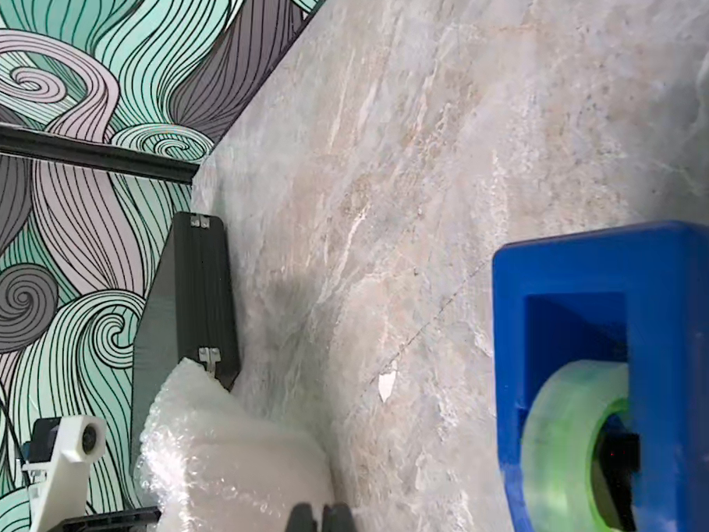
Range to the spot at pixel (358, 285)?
about 363 millimetres

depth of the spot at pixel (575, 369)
about 144 millimetres

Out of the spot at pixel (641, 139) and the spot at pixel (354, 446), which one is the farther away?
the spot at pixel (354, 446)

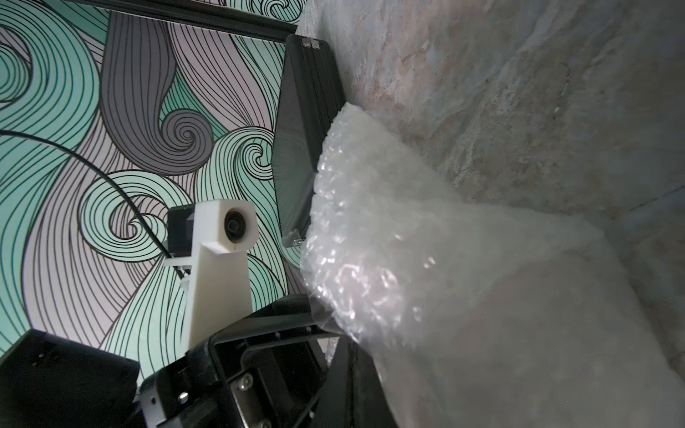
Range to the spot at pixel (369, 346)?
about 80 millimetres

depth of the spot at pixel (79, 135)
about 432 millimetres

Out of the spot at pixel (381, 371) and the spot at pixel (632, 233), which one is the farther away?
the spot at pixel (632, 233)

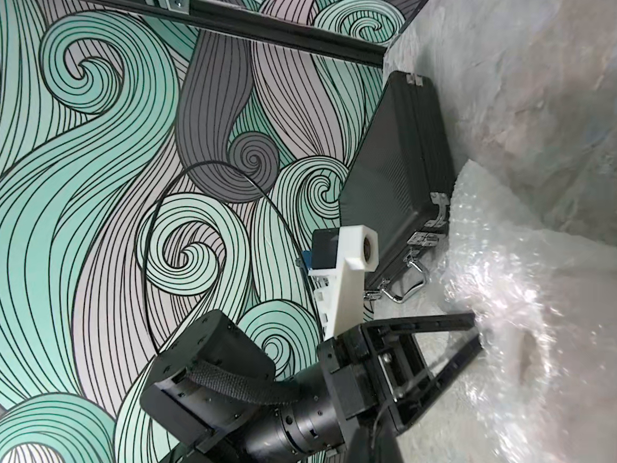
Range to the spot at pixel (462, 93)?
about 410 millimetres

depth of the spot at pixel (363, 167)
about 556 millimetres

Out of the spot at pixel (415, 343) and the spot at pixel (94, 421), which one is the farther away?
the spot at pixel (94, 421)

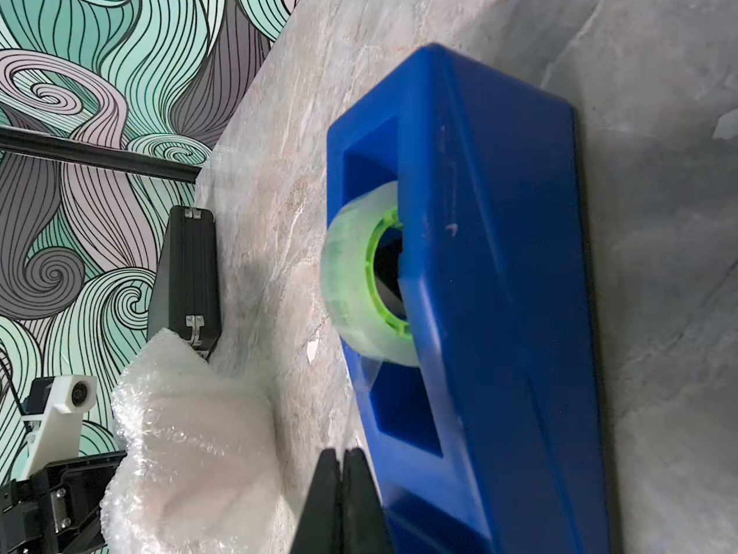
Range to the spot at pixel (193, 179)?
about 828 millimetres

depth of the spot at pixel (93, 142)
about 712 millimetres

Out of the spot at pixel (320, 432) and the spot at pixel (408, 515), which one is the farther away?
the spot at pixel (320, 432)

